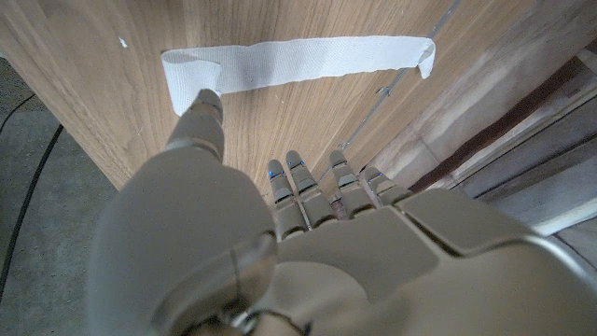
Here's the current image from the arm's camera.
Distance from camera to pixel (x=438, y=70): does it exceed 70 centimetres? Nope.
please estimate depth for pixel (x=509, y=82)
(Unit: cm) 44.8 centimetres.
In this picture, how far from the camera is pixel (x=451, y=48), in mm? 396 millimetres.
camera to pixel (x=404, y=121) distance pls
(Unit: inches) 24.4 inches.
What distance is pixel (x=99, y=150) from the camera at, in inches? 8.7 inches.
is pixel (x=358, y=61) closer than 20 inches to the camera Yep.
